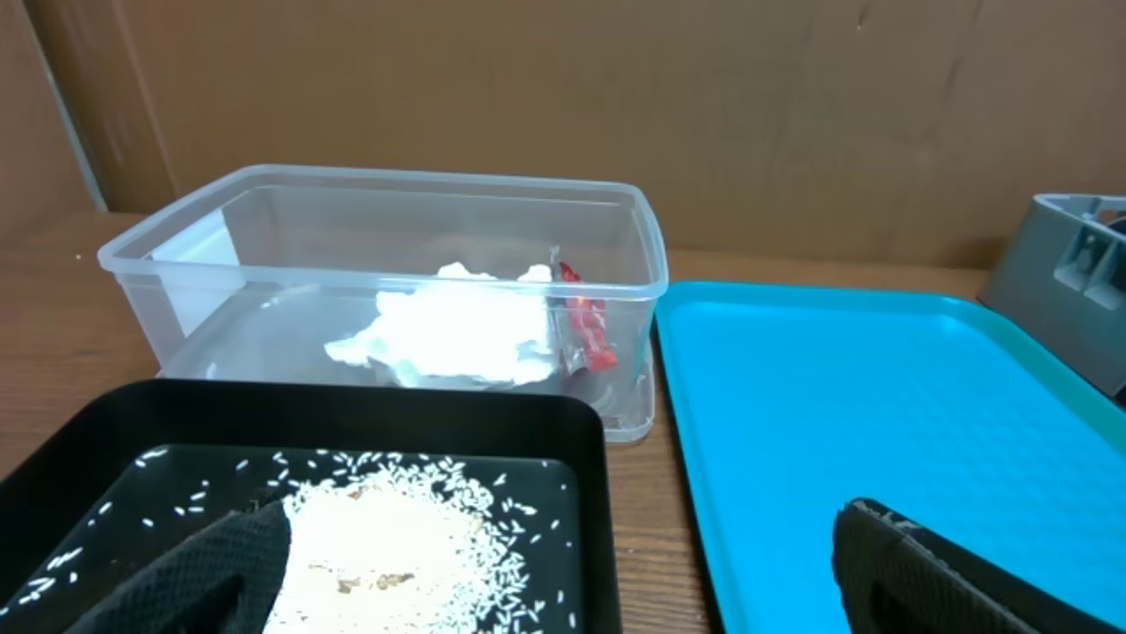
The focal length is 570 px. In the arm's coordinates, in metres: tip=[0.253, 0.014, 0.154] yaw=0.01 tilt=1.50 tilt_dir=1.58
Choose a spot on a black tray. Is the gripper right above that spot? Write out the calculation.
Black tray: at (530, 437)
Going straight down, the gripper lands: below the picture
Error right in the picture ≈ -0.009 m
Error up in the picture ≈ 0.182 m
Picture right, in the arm's axes = (cos(yaw), sin(yaw)) = (cos(0.01), sin(0.01)) = (1.000, 0.010)
Picture up, in the arm's axes = (-sin(yaw), cos(yaw)) = (-0.010, 1.000)
Move = error right * picture right + error up * picture up = -0.009 * (1.000, 0.010) + 0.182 * (-0.010, 1.000) = (-0.011, 0.182) m
New position = tip + move = (0.253, 0.014) + (-0.011, 0.182) = (0.242, 0.196) m
Distance to move = sqrt((-0.011)^2 + 0.182^2) = 0.182 m
Lined up (within 0.02 m)? 0.182 >= 0.02, so no
